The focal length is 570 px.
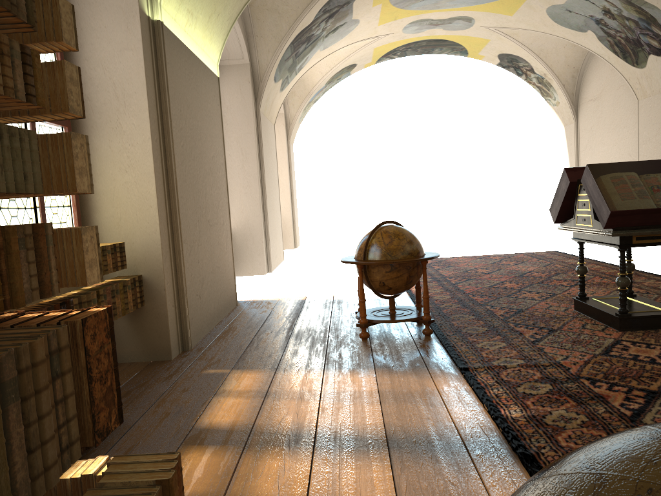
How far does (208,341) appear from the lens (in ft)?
24.7

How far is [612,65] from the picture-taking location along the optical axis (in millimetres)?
17537

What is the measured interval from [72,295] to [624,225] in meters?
5.76

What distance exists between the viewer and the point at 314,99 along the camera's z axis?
2282 centimetres

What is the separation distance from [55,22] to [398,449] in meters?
3.21

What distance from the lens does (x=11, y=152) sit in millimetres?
2171

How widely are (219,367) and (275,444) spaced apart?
7.50ft

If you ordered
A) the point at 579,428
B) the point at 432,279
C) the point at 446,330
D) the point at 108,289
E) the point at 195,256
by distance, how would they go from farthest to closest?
the point at 432,279, the point at 195,256, the point at 446,330, the point at 108,289, the point at 579,428

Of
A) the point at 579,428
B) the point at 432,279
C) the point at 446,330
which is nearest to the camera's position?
the point at 579,428

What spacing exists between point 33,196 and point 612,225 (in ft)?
19.1

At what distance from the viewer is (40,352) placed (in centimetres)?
217

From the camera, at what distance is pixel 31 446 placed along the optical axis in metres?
2.09

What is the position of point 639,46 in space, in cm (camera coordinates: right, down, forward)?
(852, -586, 1579)

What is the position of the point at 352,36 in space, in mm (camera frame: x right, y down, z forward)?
(704, -7042, 18087)

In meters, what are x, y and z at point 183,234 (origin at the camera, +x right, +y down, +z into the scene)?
(-1.84, -0.32, 7.19)

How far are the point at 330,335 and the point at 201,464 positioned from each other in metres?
3.68

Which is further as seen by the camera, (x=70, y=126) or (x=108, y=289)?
(x=70, y=126)

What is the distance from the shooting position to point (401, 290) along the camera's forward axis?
721cm

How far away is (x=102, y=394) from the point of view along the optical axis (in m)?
2.63

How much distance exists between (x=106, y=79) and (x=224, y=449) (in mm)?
4451

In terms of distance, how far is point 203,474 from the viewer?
375 cm

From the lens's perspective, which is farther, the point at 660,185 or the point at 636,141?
the point at 636,141

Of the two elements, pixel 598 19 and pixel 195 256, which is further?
pixel 598 19
